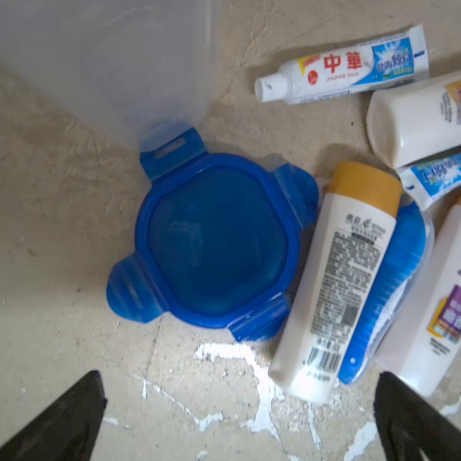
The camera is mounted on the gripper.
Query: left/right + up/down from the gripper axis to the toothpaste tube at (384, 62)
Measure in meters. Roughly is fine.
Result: Shift 0.08m to the right and 0.10m up.
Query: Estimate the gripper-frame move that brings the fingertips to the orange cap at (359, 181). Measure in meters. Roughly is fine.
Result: It's 0.06m to the right, 0.05m up and 0.08m forward.
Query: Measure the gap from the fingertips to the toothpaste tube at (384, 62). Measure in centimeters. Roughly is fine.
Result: 17cm away.
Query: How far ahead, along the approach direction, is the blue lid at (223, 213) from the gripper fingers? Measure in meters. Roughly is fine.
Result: 0.07m forward.
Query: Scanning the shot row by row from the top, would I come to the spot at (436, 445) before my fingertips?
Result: No.
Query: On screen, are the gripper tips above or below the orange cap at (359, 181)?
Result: The gripper tips appear below the orange cap at (359, 181) in the picture.
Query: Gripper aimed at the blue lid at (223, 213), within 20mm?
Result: No.
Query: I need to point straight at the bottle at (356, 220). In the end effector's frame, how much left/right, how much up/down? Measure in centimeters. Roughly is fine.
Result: In the gripper's frame, pointing the fingers straight at the bottle at (356, 220) calls for a shift of 6cm to the right and 3cm up.
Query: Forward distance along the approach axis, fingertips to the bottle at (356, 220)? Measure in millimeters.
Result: The bottle at (356, 220): 67mm.
